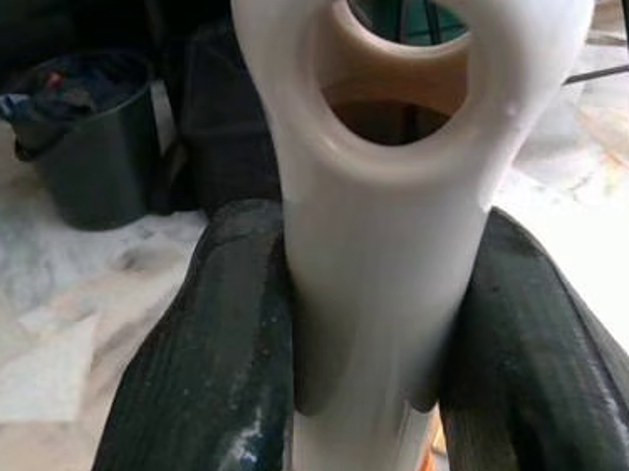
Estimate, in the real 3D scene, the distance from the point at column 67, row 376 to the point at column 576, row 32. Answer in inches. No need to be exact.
42
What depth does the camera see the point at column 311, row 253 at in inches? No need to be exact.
3
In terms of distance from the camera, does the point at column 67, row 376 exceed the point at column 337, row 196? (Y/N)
Y.
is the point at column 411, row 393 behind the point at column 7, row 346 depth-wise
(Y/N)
N.
